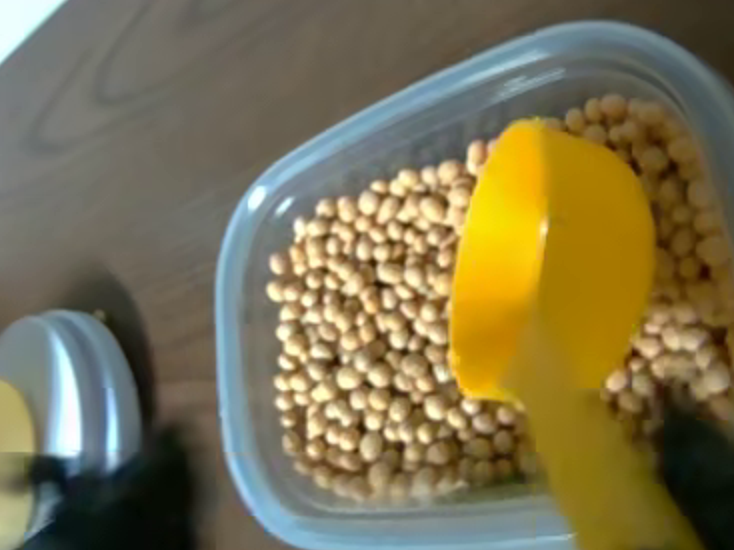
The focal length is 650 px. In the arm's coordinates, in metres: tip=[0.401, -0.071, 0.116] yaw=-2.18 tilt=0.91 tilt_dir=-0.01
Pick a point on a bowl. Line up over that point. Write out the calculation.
Bowl: pixel (491, 529)
Going straight down, the gripper lands at: (655, 447)
Gap right in the picture ≈ -0.017 m
Gap up in the picture ≈ -0.016 m
Picture right, in the arm's axes = (cos(yaw), sin(yaw)) = (cos(-2.18), sin(-2.18)) = (-0.572, -0.820)
Picture up, in the arm's axes = (-sin(yaw), cos(yaw)) = (0.820, -0.572)
Move = gap right × picture right + gap up × picture up = -0.017 × (-0.572, -0.820) + (-0.016) × (0.820, -0.572) = (-0.003, 0.023) m
Goal = tip + move = (0.401, -0.071) + (-0.003, 0.023) = (0.398, -0.048) m
Distance to move = √((-0.003)² + 0.023²) = 0.023 m
Lined up already (within 0.02 m)? 0.023 ≥ 0.02, so no
